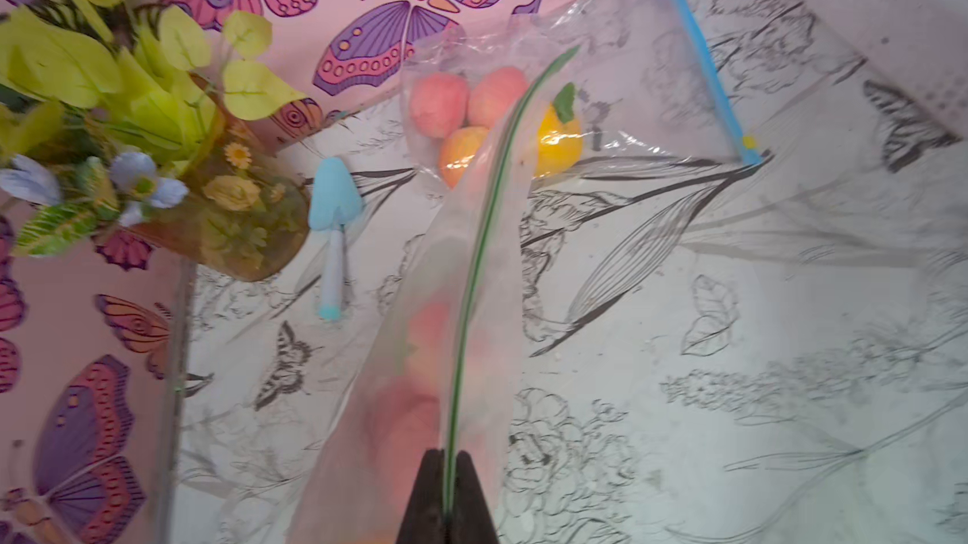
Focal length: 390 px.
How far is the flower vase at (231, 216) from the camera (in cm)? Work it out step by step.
Physical size ≈ 13.0 cm
Opposite edges: (199, 262), (272, 159)
Size in pixels = sqrt((272 - 199)^2 + (262 - 159)^2) = 126 px
Depth = focal length * physical size / size in pixels = 390 * 13.0 / 126 = 40.2 cm
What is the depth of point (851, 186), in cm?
31.6
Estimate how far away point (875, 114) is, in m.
0.332
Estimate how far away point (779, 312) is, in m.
0.296
